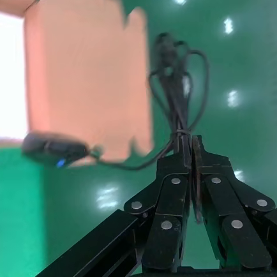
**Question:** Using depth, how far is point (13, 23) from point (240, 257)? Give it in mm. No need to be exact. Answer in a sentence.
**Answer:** Point (13, 23) and point (240, 257) sit about 512 mm from each other.

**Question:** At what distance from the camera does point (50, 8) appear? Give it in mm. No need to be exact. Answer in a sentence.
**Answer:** The distance from the camera to point (50, 8) comes out to 481 mm.

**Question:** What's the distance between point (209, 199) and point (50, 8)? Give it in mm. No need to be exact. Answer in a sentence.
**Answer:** In the real scene, point (209, 199) and point (50, 8) are separated by 478 mm, point to point.

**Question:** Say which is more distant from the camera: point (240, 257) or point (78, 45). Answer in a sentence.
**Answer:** Comparing point (78, 45) and point (240, 257), the more distant object is point (78, 45).

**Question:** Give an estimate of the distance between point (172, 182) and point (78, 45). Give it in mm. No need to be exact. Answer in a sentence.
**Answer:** The actual distance between point (172, 182) and point (78, 45) is close to 450 mm.

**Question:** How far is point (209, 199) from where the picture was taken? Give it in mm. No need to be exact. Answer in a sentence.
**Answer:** Seen from the camera, point (209, 199) lies at a depth of 103 mm.

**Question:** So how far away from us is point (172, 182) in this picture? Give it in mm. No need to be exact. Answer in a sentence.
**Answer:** Relative to the camera, point (172, 182) sits at a depth of 114 mm.

